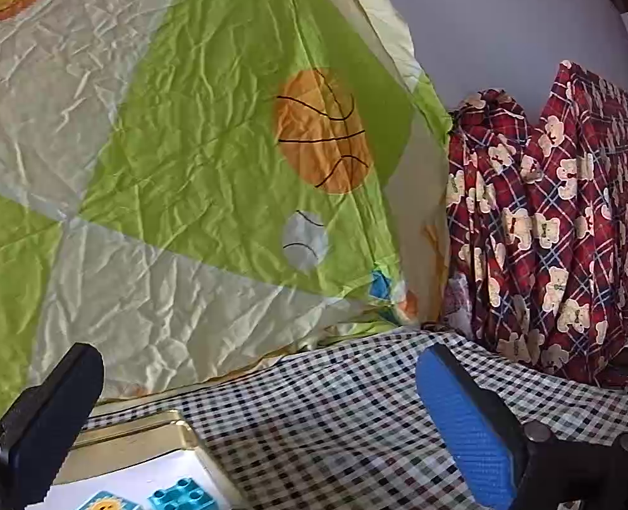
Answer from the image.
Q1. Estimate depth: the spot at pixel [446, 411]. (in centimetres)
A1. 9.7 centimetres

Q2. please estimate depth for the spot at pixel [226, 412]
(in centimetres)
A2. 35.1 centimetres

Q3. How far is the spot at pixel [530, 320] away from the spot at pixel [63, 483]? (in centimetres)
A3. 66.2 centimetres

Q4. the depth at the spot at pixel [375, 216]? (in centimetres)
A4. 49.8 centimetres

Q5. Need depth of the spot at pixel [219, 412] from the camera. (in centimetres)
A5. 35.2 centimetres

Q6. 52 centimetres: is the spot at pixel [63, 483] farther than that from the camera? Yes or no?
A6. No

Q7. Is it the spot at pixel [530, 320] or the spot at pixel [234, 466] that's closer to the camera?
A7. The spot at pixel [234, 466]

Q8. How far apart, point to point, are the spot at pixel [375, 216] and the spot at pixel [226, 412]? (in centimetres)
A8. 29.9 centimetres

